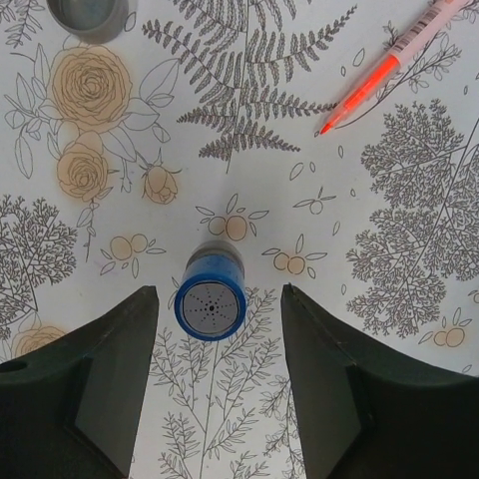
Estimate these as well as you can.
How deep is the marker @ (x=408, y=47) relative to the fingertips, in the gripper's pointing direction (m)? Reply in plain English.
The gripper's remaining advance to be level with the marker @ (x=408, y=47) is 0.098 m.

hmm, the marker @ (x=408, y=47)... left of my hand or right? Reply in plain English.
To center on the marker @ (x=408, y=47), the arm must translate right.

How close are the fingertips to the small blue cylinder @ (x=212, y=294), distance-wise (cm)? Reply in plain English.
Measured from the fingertips, the small blue cylinder @ (x=212, y=294) is 0.4 cm away.

